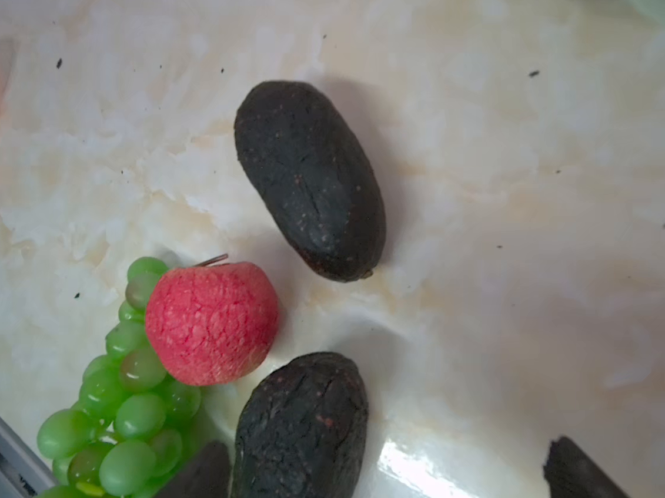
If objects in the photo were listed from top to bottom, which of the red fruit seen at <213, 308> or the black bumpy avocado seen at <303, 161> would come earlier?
the black bumpy avocado

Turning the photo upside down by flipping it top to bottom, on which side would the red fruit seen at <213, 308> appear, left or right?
left

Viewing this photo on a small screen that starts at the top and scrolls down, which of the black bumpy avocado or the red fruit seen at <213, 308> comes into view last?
the red fruit

